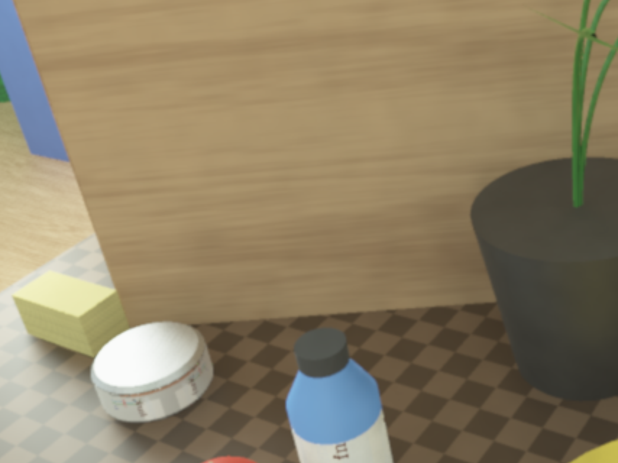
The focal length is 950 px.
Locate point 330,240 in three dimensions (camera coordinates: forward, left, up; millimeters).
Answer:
(756, -18, -7)

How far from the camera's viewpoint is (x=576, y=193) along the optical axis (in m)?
0.61

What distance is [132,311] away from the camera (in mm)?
823

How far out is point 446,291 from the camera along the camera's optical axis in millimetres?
763

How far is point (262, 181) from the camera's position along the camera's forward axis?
738mm

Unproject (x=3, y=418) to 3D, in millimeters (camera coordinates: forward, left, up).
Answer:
(757, 230, -143)

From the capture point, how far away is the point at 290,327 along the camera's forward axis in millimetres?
787

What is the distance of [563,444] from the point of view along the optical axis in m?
0.61

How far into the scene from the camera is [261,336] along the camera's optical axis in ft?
2.57

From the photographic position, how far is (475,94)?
0.67 m

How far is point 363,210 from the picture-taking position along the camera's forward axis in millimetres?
737

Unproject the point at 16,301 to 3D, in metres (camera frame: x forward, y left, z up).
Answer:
(0.839, 0.244, -0.059)
